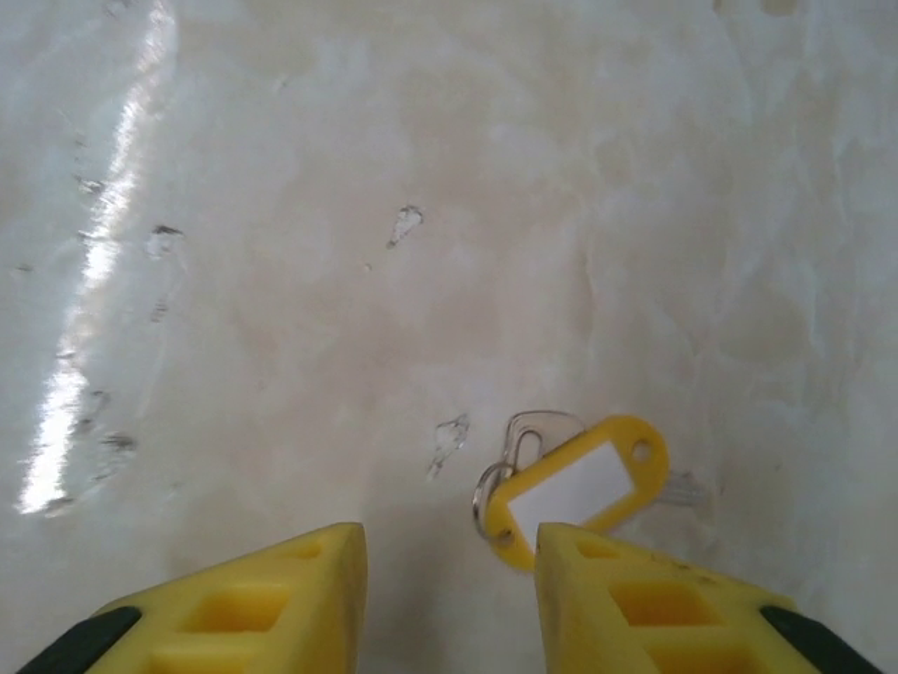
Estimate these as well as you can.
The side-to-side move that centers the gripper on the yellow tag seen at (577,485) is 3.0 cm to the right.
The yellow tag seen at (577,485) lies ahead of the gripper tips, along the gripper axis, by 3.5 cm.
